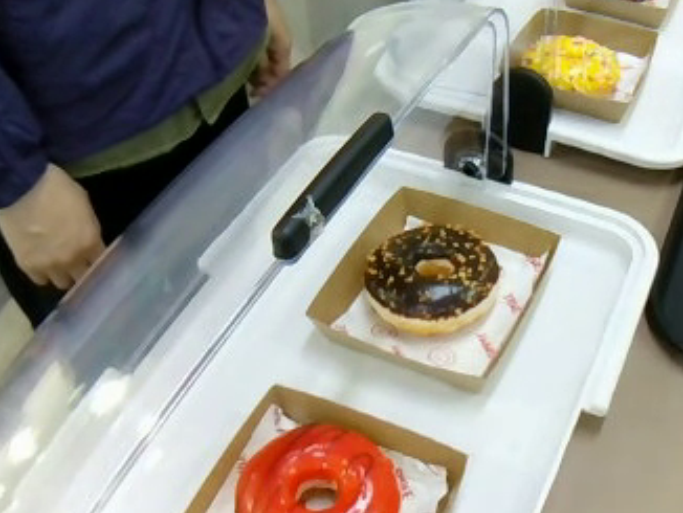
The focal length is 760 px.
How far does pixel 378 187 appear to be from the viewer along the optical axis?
62.1 centimetres

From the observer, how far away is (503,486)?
0.42 m

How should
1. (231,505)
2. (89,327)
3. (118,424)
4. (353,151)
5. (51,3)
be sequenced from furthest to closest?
(51,3) > (231,505) > (353,151) > (89,327) > (118,424)

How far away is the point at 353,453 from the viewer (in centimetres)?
41.2

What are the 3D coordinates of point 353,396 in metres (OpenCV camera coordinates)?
(0.006, 0.090, 0.482)

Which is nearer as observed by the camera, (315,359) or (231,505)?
(231,505)

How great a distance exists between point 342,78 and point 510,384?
21.9 cm

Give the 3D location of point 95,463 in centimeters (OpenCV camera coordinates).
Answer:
(-9.5, 7.6, 27.1)

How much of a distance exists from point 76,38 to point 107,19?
1.24 inches

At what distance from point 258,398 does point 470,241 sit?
0.18 meters

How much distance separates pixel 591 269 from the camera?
1.758 ft

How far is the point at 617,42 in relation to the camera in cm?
75.5

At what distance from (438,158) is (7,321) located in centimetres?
147.9

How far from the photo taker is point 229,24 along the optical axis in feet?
2.42

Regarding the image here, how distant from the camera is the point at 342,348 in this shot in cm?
50.9

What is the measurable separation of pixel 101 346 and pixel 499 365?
0.28m

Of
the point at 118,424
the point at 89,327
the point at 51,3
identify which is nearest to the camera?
the point at 118,424

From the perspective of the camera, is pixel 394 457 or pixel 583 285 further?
pixel 583 285

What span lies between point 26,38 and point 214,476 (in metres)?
0.41

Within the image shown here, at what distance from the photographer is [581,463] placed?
1.426 feet

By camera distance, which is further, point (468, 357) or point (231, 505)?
point (468, 357)

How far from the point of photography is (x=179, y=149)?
81.2cm

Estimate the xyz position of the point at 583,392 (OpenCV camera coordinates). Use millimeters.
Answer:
(149, 84, 448)
